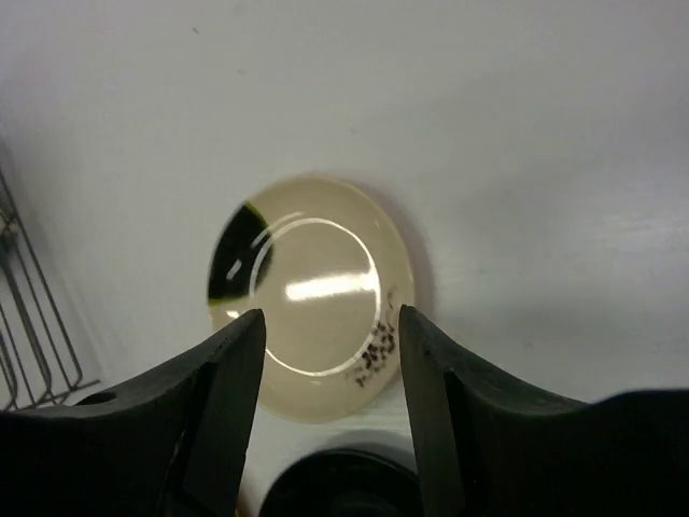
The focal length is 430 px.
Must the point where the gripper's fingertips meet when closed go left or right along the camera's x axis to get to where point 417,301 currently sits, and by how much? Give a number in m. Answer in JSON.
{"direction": "right", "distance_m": 0.045}

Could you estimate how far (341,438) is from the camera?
26.0cm

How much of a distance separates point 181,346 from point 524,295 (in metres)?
0.25

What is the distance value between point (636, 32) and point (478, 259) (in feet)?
0.42

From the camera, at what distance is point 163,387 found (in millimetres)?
79

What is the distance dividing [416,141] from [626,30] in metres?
0.11

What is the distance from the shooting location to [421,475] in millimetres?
115

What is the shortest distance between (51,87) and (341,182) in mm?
391

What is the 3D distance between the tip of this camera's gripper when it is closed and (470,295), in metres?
0.11

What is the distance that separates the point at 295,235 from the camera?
283 mm

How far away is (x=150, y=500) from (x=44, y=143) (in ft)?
1.67

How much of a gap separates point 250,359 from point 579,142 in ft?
0.60

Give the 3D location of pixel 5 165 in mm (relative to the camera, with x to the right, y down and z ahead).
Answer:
(-393, -111, 485)

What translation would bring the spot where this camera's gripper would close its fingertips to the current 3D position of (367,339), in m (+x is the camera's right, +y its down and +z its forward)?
(0.018, 0.027, 0.104)

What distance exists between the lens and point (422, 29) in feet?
0.82

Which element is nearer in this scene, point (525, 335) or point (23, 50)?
point (525, 335)

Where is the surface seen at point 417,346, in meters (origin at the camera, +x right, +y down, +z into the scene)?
(0.020, 0.023, 0.118)

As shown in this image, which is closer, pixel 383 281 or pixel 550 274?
pixel 550 274

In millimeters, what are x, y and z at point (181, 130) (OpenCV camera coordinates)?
(-135, -107, 346)

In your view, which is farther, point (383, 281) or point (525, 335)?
point (383, 281)

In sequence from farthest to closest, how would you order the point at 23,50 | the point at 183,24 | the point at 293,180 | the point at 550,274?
1. the point at 23,50
2. the point at 183,24
3. the point at 293,180
4. the point at 550,274

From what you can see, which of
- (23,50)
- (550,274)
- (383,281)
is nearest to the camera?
(550,274)

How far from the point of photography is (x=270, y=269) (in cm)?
29.2

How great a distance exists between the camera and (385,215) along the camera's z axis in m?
0.25

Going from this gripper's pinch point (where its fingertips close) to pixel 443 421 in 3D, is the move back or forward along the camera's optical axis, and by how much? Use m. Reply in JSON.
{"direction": "back", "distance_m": 0.061}

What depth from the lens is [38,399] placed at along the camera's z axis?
421mm

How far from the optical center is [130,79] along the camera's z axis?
15.15 inches
